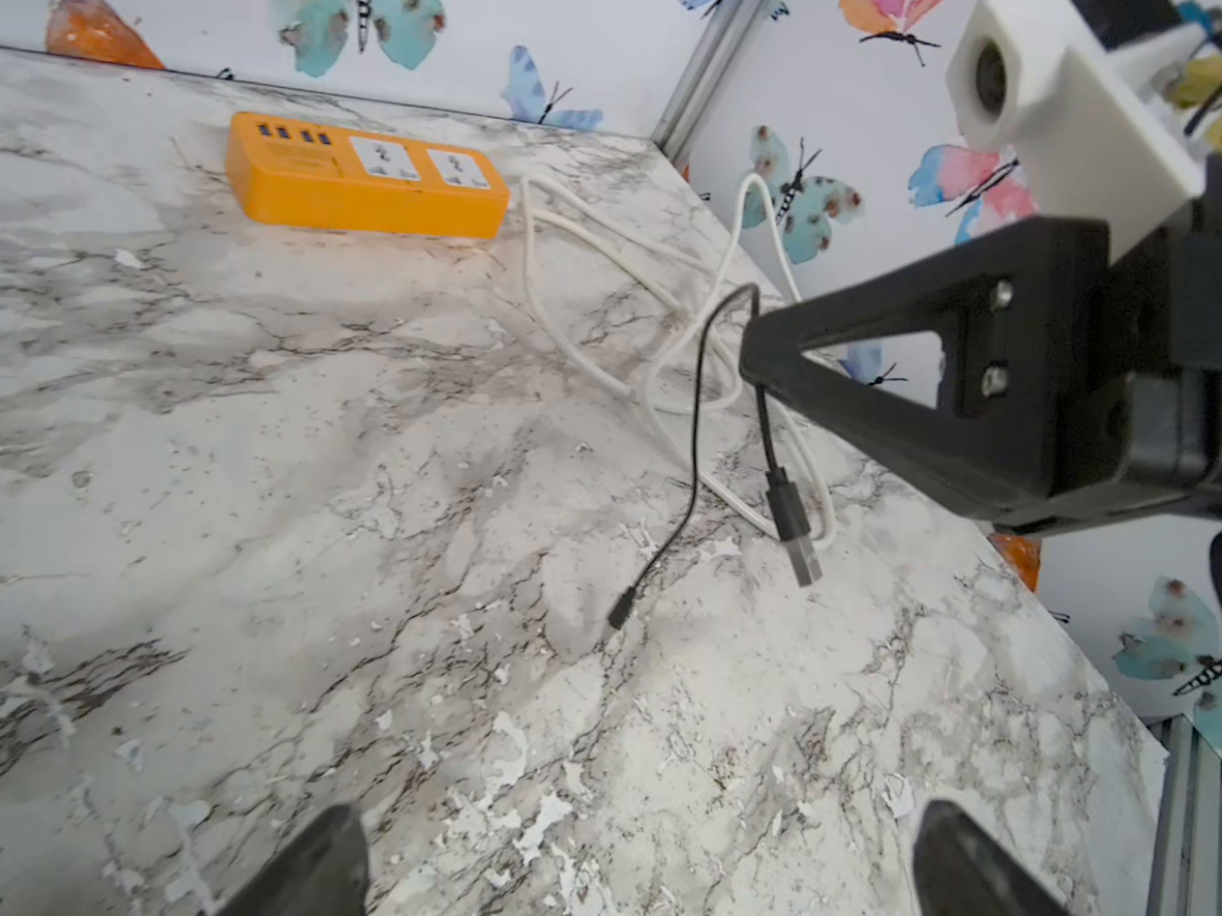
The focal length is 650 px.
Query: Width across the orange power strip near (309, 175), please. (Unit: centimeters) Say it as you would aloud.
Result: Six centimetres.
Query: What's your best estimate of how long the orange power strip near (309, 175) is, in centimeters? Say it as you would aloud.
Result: Sixteen centimetres.
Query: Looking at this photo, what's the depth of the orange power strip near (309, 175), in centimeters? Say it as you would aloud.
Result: Thirty-five centimetres.
